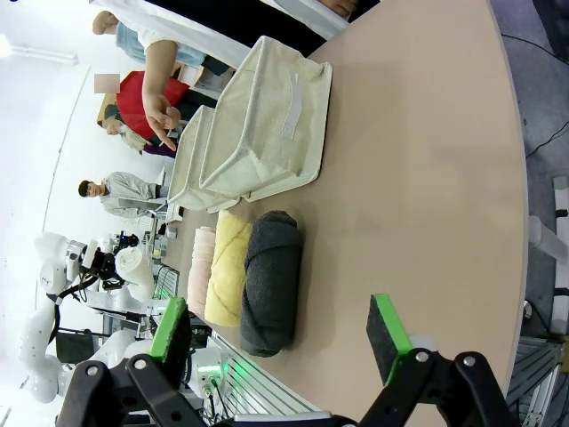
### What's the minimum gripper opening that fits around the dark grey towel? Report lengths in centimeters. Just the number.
8.0

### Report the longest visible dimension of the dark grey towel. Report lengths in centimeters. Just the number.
22.1

